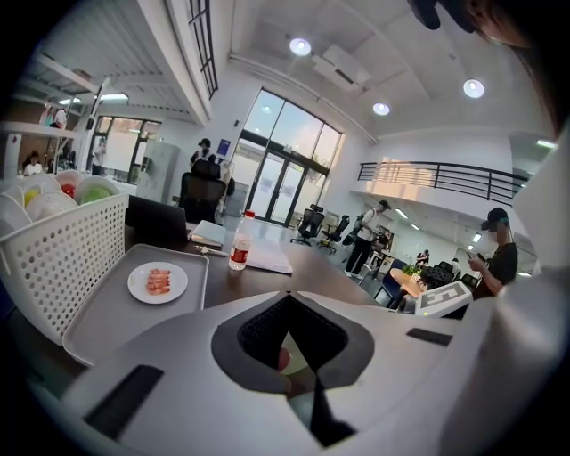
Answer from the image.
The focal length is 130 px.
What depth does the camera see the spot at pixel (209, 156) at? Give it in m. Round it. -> 2.2 m or so.
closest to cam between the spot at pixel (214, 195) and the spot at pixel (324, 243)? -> Going with the spot at pixel (214, 195).
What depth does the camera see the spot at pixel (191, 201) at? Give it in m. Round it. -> The spot at pixel (191, 201) sits about 1.3 m away.
